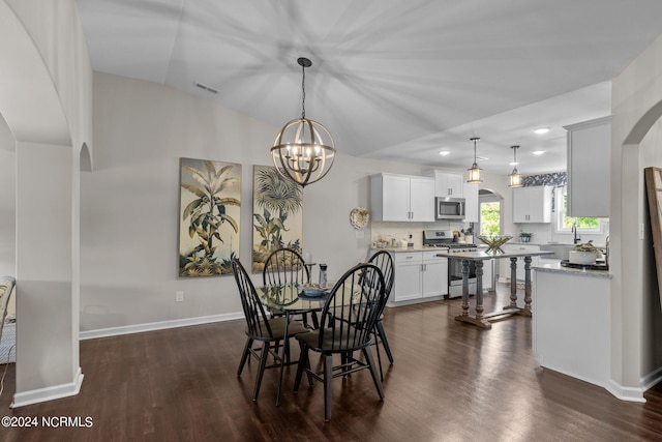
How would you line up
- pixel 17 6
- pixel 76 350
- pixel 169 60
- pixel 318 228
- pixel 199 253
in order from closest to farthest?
pixel 17 6, pixel 76 350, pixel 169 60, pixel 199 253, pixel 318 228

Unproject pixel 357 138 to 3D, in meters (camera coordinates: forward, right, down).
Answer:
(5.18, 0.39, -1.22)

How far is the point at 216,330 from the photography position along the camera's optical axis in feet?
14.1

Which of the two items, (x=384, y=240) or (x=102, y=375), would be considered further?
(x=384, y=240)

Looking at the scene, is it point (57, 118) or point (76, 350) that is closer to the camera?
point (57, 118)

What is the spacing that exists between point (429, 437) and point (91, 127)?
4450 millimetres

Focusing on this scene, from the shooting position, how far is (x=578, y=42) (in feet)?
8.32

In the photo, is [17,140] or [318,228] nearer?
[17,140]

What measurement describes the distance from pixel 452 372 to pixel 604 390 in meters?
1.13

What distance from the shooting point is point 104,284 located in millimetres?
4105

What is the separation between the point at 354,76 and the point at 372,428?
315cm

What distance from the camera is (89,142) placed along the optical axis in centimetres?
376

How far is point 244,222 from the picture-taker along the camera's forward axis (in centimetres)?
488

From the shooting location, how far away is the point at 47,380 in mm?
2635

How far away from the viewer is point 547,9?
231 cm

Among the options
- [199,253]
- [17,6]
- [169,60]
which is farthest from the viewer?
[199,253]

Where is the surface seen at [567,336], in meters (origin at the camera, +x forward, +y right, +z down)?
(3.07, 2.06, 1.01)

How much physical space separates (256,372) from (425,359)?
1.60 m

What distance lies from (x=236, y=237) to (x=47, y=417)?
2.73 m

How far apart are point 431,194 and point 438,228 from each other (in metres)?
0.87

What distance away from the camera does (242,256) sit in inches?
192

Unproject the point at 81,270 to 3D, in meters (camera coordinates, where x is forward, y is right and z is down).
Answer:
(4.00, -2.85, 0.57)

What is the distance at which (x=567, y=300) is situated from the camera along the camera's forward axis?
307 cm
